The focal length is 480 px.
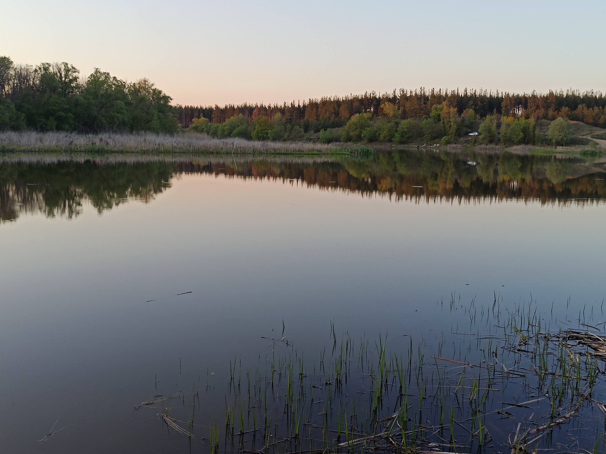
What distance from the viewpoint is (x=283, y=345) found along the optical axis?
164 inches

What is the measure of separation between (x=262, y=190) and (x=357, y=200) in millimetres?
3347

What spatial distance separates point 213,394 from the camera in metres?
3.40

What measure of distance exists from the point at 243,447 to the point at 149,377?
1.07m

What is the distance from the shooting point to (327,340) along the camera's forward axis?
4.31 m

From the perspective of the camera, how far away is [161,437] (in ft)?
9.69

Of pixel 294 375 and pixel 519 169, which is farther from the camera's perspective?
pixel 519 169

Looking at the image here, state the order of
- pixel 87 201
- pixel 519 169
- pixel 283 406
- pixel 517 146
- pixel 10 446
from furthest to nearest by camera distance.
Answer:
pixel 517 146 → pixel 519 169 → pixel 87 201 → pixel 283 406 → pixel 10 446

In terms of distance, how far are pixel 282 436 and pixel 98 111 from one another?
153 feet

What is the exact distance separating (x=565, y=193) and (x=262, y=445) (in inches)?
627

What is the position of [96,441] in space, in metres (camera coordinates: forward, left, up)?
(2.89, 1.24, -1.29)

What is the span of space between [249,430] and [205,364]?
0.87 meters

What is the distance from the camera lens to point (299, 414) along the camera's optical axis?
129 inches

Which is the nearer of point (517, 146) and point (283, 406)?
point (283, 406)

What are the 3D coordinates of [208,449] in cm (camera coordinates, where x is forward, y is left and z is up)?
(289, 56, -134)

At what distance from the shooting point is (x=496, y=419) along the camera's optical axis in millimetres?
3268

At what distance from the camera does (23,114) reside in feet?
125

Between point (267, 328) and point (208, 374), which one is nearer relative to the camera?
point (208, 374)

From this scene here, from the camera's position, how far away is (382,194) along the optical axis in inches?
592

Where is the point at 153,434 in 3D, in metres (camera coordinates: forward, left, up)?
(2.98, 0.93, -1.28)

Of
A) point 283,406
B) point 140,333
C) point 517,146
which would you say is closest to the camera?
point 283,406

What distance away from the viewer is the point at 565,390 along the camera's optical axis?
141 inches

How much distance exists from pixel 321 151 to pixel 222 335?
4030 cm
